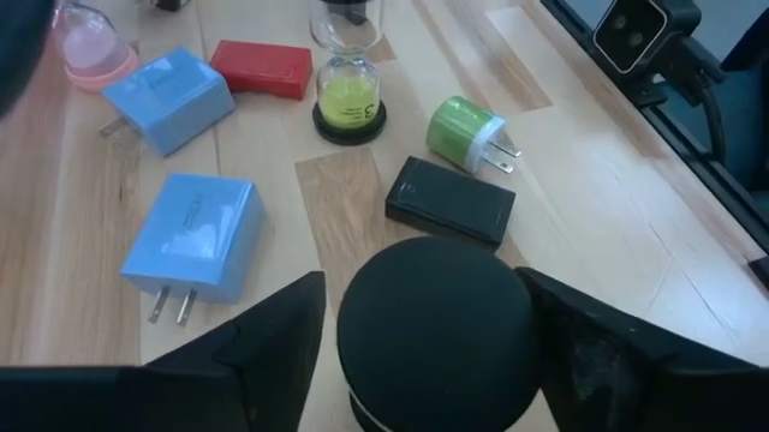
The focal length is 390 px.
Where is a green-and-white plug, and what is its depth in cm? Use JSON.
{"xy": [468, 130], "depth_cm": 20.9}
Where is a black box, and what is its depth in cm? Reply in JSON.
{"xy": [451, 201], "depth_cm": 20.1}
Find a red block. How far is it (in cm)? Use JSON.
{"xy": [261, 69], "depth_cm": 24.9}
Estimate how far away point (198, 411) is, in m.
0.047
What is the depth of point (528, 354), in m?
0.081
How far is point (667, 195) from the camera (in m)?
0.226
